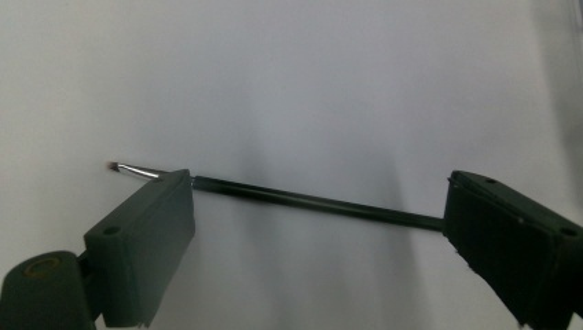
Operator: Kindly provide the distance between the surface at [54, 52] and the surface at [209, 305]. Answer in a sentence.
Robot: My estimate is 122 millimeters.
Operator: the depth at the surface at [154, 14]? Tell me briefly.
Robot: Looks like 126 millimeters.
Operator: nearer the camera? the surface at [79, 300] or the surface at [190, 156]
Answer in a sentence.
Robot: The surface at [79, 300] is nearer the lens.
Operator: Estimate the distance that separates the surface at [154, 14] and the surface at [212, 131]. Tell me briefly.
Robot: Best guess: 56 millimeters.
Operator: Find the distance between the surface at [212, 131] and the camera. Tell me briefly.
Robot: Looks like 124 millimeters.
